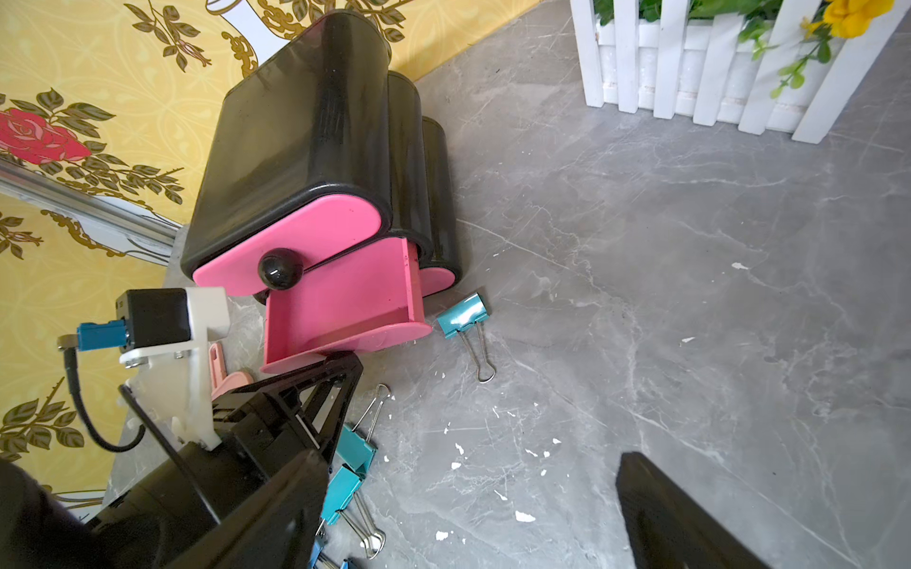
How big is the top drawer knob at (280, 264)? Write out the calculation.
Real span ≈ 3.0 cm
Endpoints: (280, 248), (280, 289)
Span in pixels = 289 - 248 = 41 px
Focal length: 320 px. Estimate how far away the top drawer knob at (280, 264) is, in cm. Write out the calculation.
Distance from the camera = focal length * real span / span in pixels = 320 * 3.0 / 41 = 23.4 cm
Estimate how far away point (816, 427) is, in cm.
20.7
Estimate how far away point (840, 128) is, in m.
0.252
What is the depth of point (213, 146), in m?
0.307
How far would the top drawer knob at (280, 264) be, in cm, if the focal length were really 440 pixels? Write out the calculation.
Distance from the camera = focal length * real span / span in pixels = 440 * 3.0 / 41 = 32.2 cm
